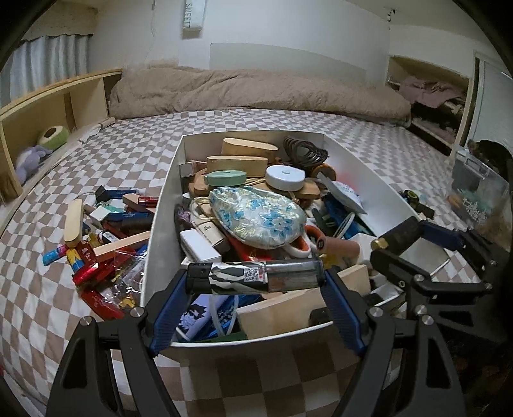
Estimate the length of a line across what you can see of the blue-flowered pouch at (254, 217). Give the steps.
Real span ≈ 9.4 cm
Edge pixels: (211, 206), (302, 229)
Apparent span = √((302 − 211)² + (229 − 206)²) = 94 px
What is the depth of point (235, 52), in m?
0.896
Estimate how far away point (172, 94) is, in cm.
77.7
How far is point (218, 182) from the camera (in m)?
0.222
